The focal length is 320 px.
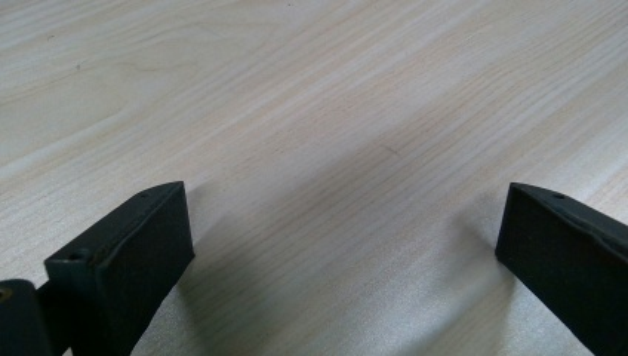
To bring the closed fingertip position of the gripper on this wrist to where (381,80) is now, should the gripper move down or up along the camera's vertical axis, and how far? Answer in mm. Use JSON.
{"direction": "up", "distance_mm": 45}

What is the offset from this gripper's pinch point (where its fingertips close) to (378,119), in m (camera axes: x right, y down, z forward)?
(0.014, -0.029, 0.003)

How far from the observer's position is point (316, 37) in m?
0.13

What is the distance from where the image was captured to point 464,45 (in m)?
0.13

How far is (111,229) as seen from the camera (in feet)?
0.20

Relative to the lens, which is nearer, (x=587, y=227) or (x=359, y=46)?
(x=587, y=227)

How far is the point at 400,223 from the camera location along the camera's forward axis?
0.331 feet

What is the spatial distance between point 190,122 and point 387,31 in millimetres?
88

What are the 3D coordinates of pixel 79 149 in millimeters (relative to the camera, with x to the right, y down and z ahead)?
(-80, -10, 108)

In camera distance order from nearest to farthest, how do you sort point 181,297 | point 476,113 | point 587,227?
point 587,227 → point 181,297 → point 476,113

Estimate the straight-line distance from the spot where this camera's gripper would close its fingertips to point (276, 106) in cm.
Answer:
4.1

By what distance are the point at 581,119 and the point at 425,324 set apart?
9.6 centimetres

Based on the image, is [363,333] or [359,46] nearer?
[363,333]

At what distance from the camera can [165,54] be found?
0.13m

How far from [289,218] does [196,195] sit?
3.1 centimetres

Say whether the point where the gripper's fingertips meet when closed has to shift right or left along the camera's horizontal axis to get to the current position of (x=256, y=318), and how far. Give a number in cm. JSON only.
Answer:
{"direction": "left", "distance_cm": 2.6}

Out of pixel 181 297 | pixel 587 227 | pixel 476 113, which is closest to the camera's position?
pixel 587 227

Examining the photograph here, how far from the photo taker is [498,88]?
0.12m

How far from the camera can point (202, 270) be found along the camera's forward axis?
0.09 meters

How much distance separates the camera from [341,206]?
103mm

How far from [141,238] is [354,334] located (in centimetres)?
6.1

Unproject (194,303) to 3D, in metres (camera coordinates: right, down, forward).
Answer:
(-0.032, 0.033, 0.085)

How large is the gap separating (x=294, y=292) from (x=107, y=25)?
0.432 ft

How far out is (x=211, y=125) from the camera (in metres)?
0.11

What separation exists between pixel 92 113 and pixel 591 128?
181 millimetres

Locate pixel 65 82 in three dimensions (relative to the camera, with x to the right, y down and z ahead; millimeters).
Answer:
(-94, -36, 120)

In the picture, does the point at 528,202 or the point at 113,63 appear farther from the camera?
the point at 113,63
